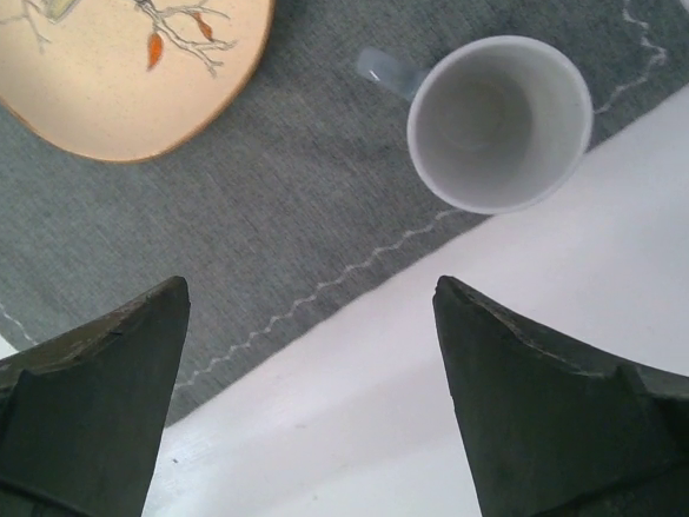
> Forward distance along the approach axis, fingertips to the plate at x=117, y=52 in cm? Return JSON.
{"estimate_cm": 17.8}
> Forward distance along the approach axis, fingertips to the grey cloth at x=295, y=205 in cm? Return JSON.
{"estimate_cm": 12.0}
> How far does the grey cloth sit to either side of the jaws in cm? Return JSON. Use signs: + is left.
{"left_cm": 1.1}
